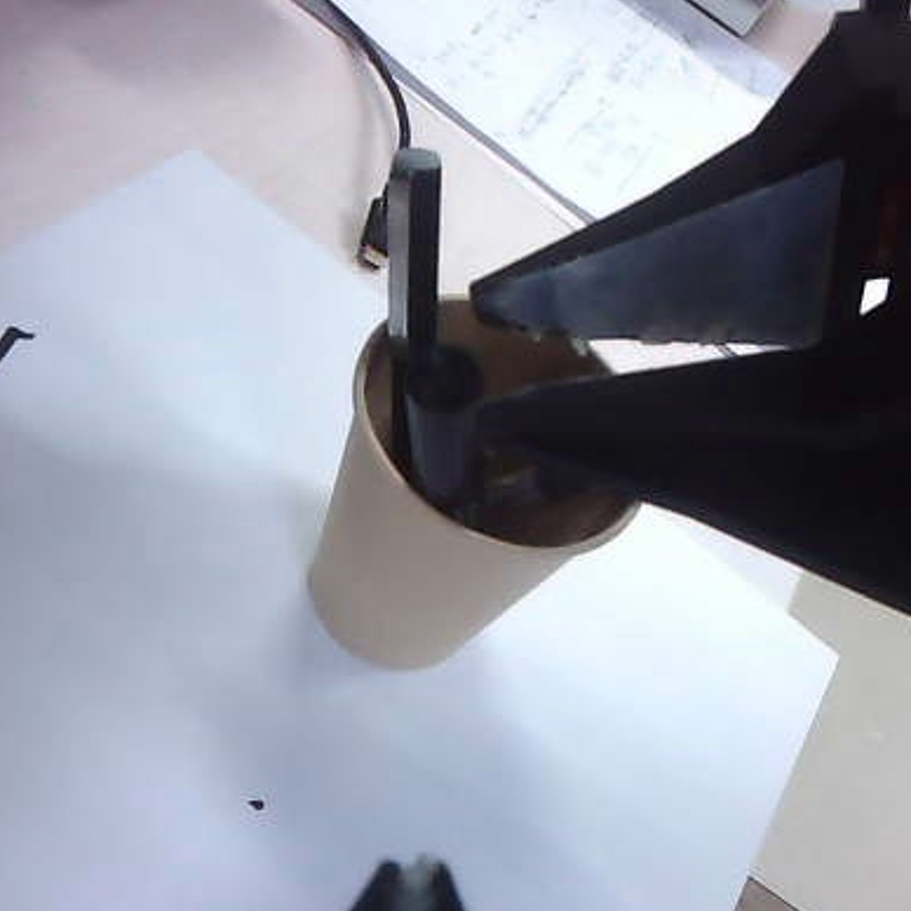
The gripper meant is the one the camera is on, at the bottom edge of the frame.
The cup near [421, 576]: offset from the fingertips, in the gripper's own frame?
16 mm to the left, 64 mm down and 143 mm forward
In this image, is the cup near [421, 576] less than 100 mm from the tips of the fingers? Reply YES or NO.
NO
